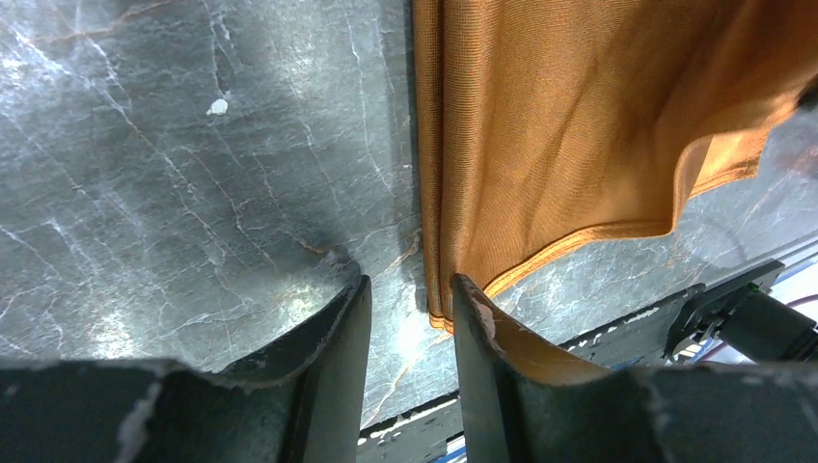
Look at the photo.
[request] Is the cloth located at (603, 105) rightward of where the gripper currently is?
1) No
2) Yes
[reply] 2
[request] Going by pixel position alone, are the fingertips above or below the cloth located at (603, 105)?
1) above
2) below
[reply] 2
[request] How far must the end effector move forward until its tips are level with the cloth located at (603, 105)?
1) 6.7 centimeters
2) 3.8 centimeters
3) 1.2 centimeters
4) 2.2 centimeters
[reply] 1
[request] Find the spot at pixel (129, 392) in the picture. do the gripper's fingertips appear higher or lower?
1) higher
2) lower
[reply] 1
